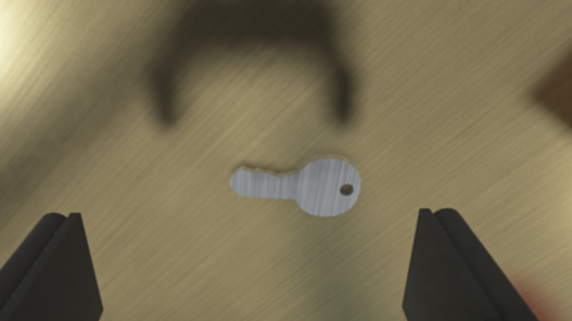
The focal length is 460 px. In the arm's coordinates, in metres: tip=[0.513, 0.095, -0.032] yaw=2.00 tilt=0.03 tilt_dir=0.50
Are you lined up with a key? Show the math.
Key: at (305, 184)
Spot straight below the gripper: (253, 156)
Error right in the image: about 0.014 m
Error up in the image: about -0.008 m
Image right, in the arm's axes = (cos(yaw), sin(yaw)) = (cos(2.00), sin(2.00)) = (-0.416, 0.909)
Image up, in the arm's axes = (-sin(yaw), cos(yaw)) = (-0.909, -0.416)
Move = error right * image right + error up * image up = 0.014 * (-0.416, 0.909) + (-0.008) * (-0.909, -0.416) = (0.001, 0.016) m
Target = tip + move = (0.513, 0.095) + (0.001, 0.016) = (0.514, 0.111) m
Length of the move = sqrt(0.001^2 + 0.016^2) = 0.016 m
Lined up (within 0.02 m)? 0.016 < 0.02, so yes
